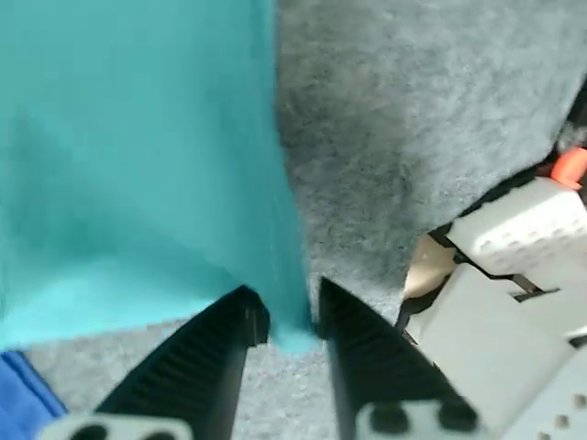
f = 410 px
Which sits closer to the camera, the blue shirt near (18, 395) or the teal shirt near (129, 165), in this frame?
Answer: teal shirt
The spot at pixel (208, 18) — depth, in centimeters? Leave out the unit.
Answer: 10.4
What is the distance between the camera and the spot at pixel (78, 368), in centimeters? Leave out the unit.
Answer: 15.5
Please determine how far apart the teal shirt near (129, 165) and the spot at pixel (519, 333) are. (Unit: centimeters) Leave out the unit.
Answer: 15.1
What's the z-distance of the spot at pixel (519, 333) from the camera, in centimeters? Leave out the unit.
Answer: 15.9
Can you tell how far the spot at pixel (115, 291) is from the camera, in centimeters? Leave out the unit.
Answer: 13.1
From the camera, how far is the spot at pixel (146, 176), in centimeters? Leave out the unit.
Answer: 11.8
